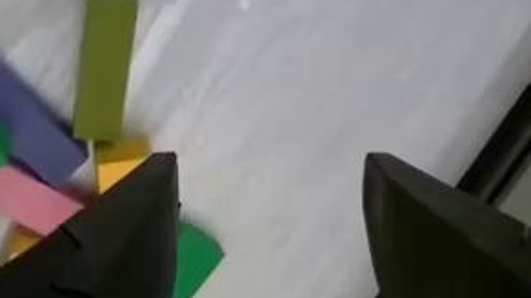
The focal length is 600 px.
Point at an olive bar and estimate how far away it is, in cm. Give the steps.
Pixel: (108, 62)
Edges: (79, 68), (128, 74)
Size in the image = √((128 - 79)² + (74 - 68)²) = 49 px
Physical size ≈ 2.4 cm
Depth = focal length · physical size / size in the image = 600 · 2.4 / 49 = 29.4 cm
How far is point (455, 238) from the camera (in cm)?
7.3
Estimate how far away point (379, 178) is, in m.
0.10
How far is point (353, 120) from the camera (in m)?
0.35
